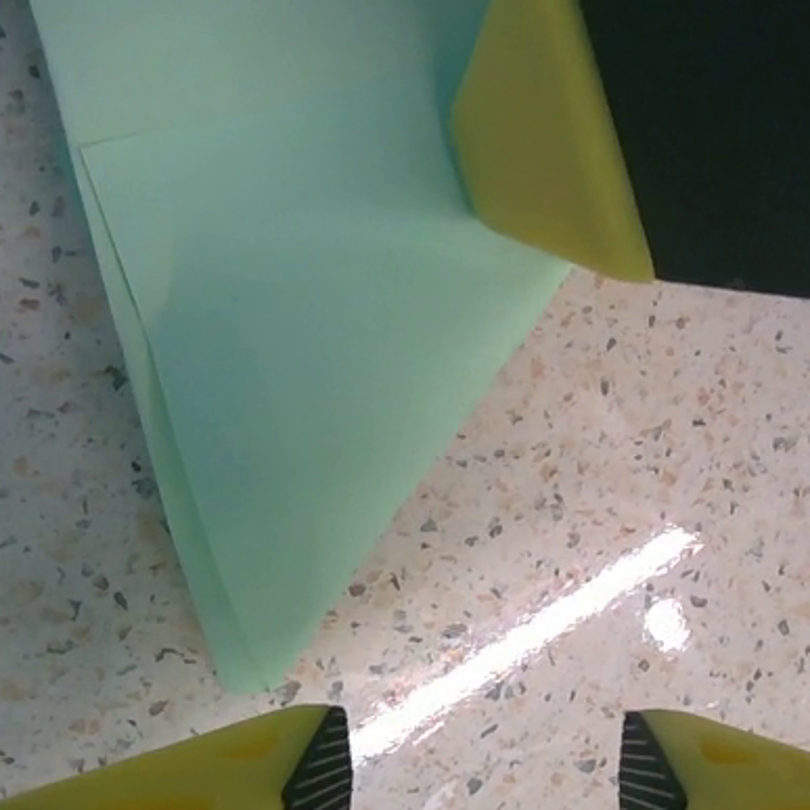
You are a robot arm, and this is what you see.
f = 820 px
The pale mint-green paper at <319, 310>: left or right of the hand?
left
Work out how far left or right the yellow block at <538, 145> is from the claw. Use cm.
right by 0.5 centimeters
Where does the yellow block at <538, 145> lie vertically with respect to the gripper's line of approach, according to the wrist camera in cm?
up by 6.1 centimeters
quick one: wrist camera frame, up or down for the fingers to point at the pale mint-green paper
up
